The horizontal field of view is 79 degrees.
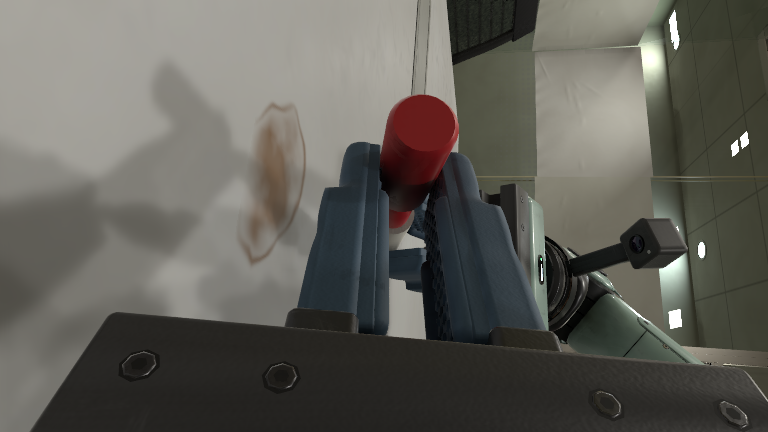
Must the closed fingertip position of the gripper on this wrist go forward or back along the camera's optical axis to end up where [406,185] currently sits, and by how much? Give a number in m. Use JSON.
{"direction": "back", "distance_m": 0.022}

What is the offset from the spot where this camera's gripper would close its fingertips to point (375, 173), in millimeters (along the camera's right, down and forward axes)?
(-9, -2, -25)

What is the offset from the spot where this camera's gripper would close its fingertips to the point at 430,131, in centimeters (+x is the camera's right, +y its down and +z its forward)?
(0.5, -1.0, -4.0)

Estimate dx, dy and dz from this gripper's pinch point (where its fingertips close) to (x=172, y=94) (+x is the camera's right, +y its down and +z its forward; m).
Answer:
(-0.082, -0.033, 0.014)

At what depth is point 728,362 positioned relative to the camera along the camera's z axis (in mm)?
2562

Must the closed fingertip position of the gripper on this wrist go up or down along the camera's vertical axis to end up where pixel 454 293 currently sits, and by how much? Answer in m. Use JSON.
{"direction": "down", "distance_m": 0.026}

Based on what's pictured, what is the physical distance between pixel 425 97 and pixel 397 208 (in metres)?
0.046

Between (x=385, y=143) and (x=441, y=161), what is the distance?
0.015m

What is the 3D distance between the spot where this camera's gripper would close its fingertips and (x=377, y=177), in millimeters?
27

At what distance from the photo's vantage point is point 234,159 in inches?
8.22

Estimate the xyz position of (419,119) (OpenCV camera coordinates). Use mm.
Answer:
(9, -23, 114)

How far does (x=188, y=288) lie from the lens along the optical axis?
7.00 inches

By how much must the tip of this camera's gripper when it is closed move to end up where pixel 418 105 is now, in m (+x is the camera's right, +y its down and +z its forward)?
(0.002, -0.017, -0.038)

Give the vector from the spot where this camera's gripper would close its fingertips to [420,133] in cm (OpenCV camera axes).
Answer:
(0.3, -1.0, -4.0)

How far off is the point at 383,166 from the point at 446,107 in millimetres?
26

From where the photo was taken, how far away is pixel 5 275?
109mm

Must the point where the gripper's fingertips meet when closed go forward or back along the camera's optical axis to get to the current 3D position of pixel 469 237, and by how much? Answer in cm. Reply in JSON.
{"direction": "back", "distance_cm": 4.5}

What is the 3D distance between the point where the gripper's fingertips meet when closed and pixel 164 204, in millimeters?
84

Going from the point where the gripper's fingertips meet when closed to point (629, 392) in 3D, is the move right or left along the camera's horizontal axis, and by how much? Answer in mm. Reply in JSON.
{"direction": "right", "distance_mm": 28}

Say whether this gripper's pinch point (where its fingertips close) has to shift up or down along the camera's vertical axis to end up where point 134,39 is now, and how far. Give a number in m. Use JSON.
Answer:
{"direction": "up", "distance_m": 0.046}
